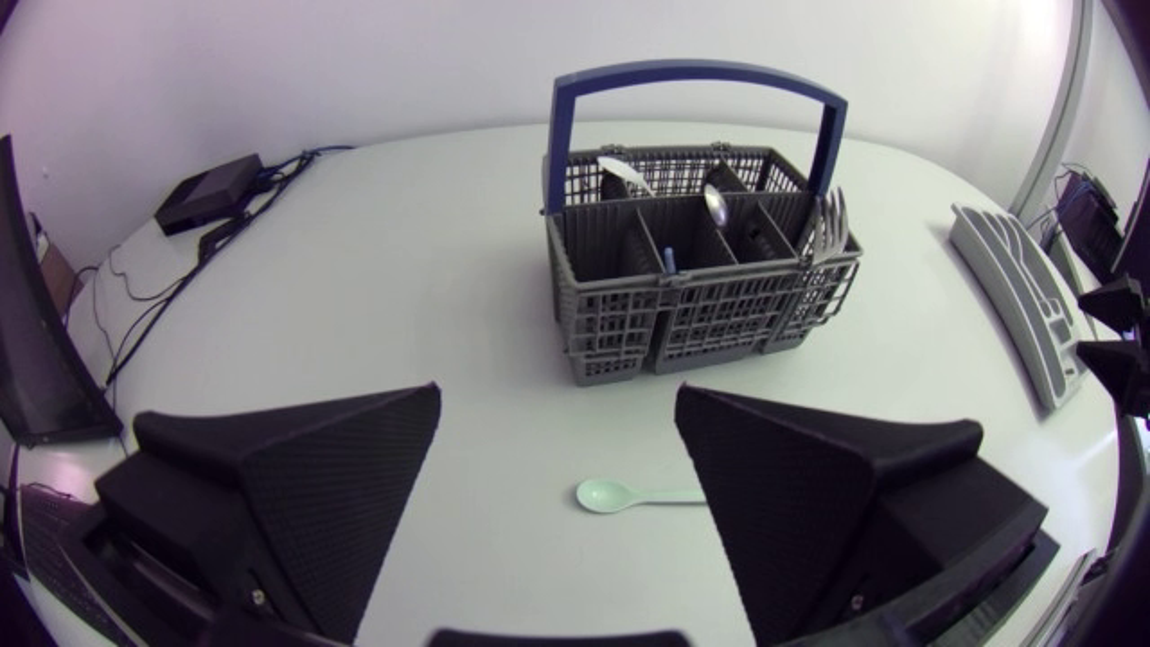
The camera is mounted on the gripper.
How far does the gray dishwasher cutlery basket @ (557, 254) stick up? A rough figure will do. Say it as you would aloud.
Thirteen centimetres.
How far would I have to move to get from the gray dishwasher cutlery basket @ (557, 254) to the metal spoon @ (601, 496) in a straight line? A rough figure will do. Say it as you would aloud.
Sixteen centimetres.
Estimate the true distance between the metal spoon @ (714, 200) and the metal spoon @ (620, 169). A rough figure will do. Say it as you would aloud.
Eight centimetres.
